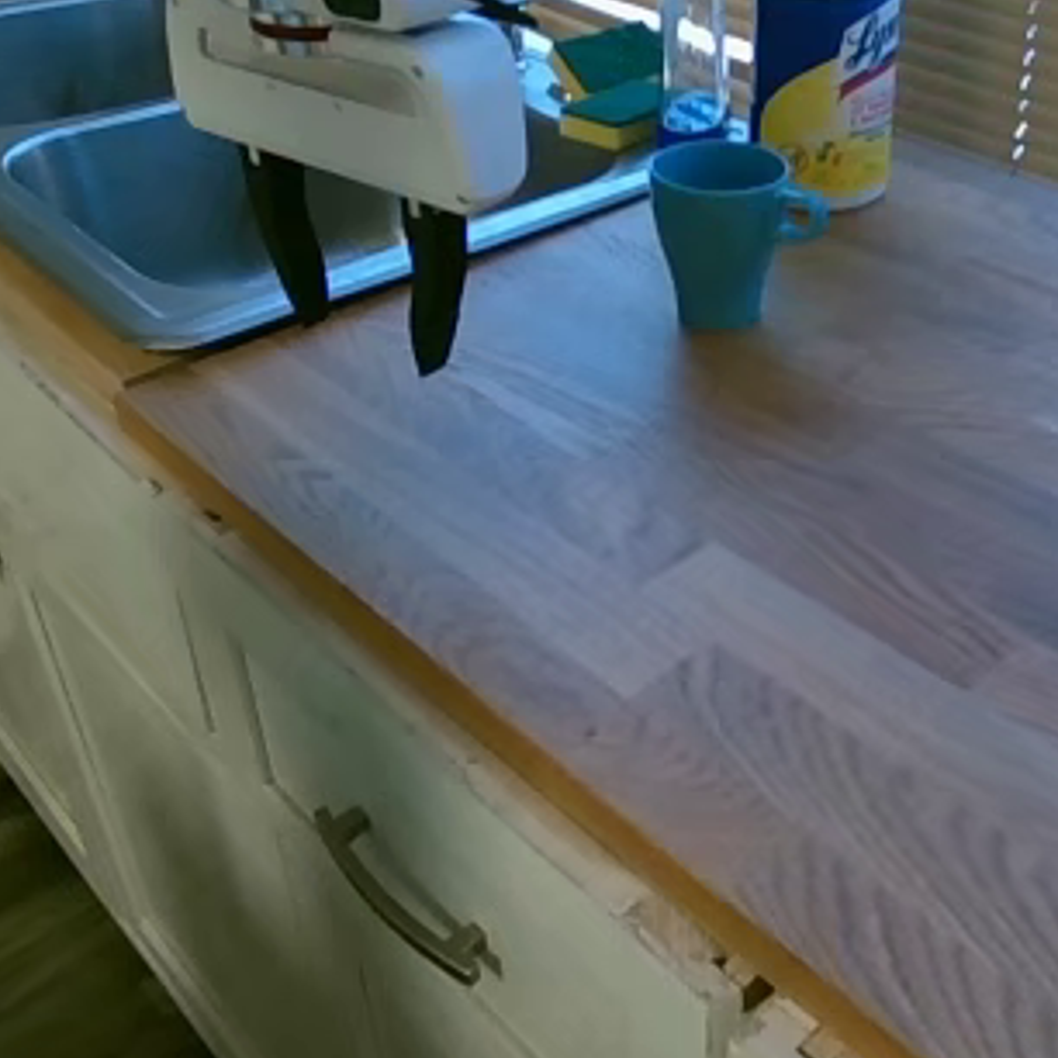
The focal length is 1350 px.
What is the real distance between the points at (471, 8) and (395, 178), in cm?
8.4
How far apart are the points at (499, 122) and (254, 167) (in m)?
0.164
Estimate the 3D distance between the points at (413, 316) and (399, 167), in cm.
8.0
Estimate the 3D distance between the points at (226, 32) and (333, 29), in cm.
9.4
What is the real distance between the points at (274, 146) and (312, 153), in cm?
2.9
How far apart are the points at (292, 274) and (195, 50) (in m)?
0.114
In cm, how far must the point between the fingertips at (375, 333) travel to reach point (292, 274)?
5.1
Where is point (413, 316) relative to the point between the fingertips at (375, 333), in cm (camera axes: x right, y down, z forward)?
2.9, -0.6, -4.3
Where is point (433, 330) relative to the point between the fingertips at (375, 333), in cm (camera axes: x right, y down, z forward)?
3.8, 0.0, -3.9
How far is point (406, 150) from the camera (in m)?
0.574
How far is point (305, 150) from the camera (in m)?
0.614
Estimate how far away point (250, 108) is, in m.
0.625
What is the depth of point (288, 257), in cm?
67.1
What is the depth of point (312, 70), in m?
0.591
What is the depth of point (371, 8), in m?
0.528
